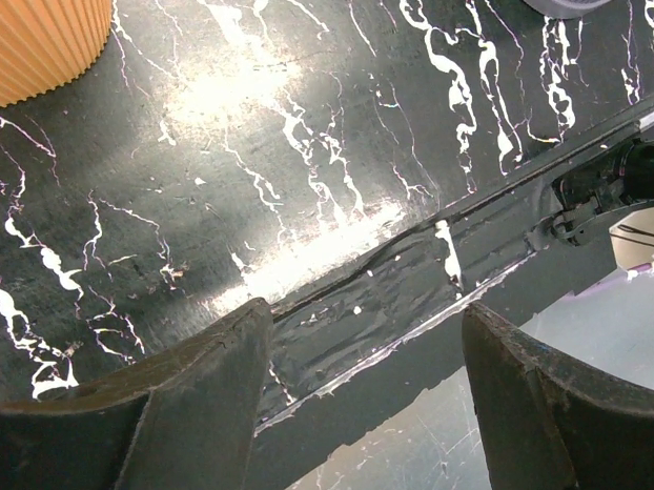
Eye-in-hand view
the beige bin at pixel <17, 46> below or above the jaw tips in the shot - Above.
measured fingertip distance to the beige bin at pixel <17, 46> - 18 cm.
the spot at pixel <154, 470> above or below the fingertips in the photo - Below.
